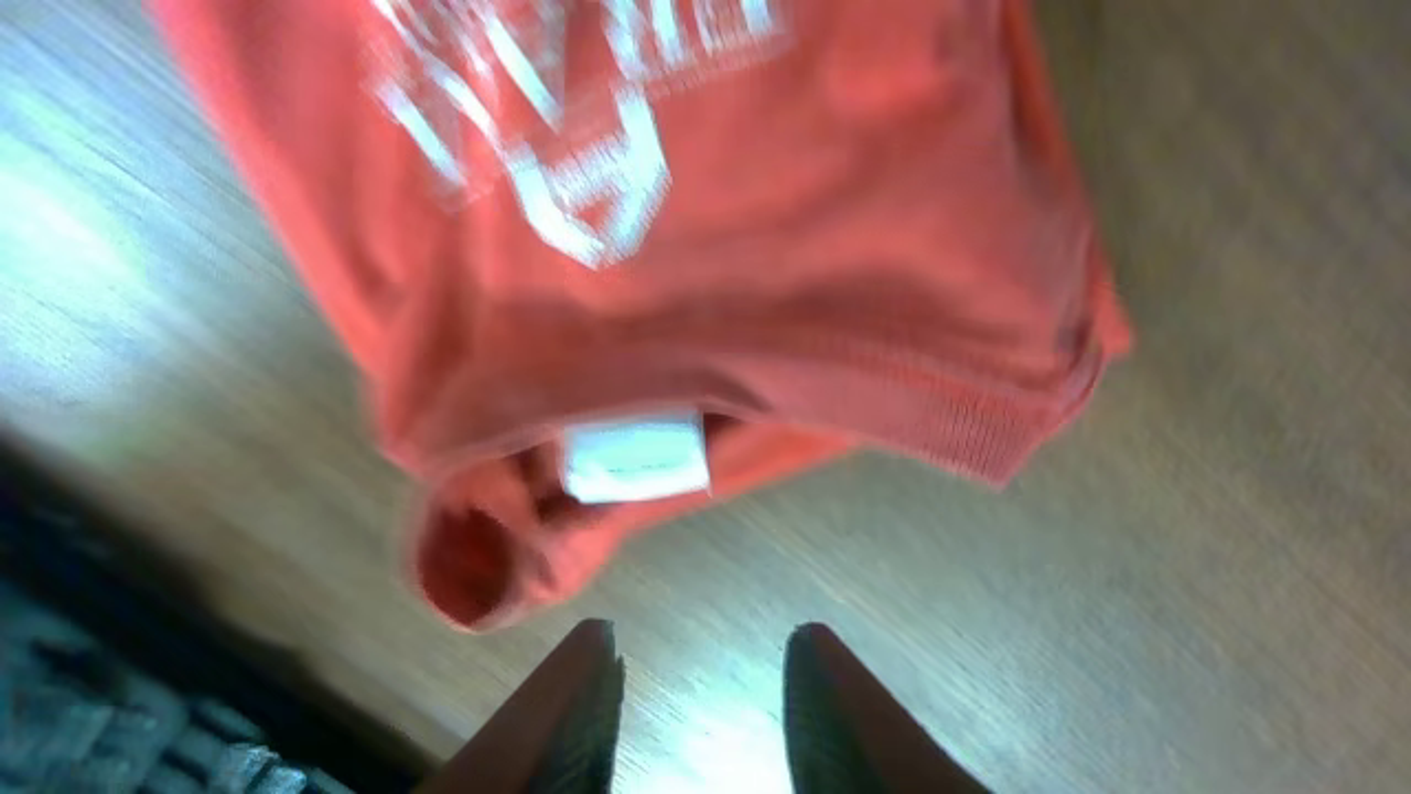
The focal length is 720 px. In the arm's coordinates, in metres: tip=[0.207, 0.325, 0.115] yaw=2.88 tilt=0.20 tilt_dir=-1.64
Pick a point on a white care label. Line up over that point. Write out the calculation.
White care label: pixel (633, 459)
Going straight down, the gripper lands at: (713, 471)
Error right in the image ≈ -0.018 m
Error up in the image ≈ 0.003 m
Image right, in the arm's axes = (cos(yaw), sin(yaw)) = (cos(2.88), sin(2.88)) = (-0.966, 0.259)
Image up, in the arm's axes = (-sin(yaw), cos(yaw)) = (-0.259, -0.966)
Move = error right * image right + error up * image up = -0.018 * (-0.966, 0.259) + 0.003 * (-0.259, -0.966) = (0.017, -0.008) m
New position = tip + move = (0.207, 0.325) + (0.017, -0.008) = (0.224, 0.317) m
Distance to move = sqrt(0.017^2 + (-0.008)^2) = 0.019 m
Lined up already (within 0.02 m)? 0.019 < 0.02, so yes
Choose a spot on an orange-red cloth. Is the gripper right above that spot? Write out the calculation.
Orange-red cloth: pixel (633, 208)
Going straight down, the gripper lands at: (713, 471)
Error right in the image ≈ -0.018 m
Error up in the image ≈ 0.059 m
Image right, in the arm's axes = (cos(yaw), sin(yaw)) = (cos(2.88), sin(2.88)) = (-0.966, 0.259)
Image up, in the arm's axes = (-sin(yaw), cos(yaw)) = (-0.259, -0.966)
Move = error right * image right + error up * image up = -0.018 * (-0.966, 0.259) + 0.059 * (-0.259, -0.966) = (0.002, -0.062) m
New position = tip + move = (0.207, 0.325) + (0.002, -0.062) = (0.209, 0.263) m
Distance to move = sqrt(0.002^2 + (-0.062)^2) = 0.062 m
Lined up (within 0.02 m)? 0.062 >= 0.02, so no
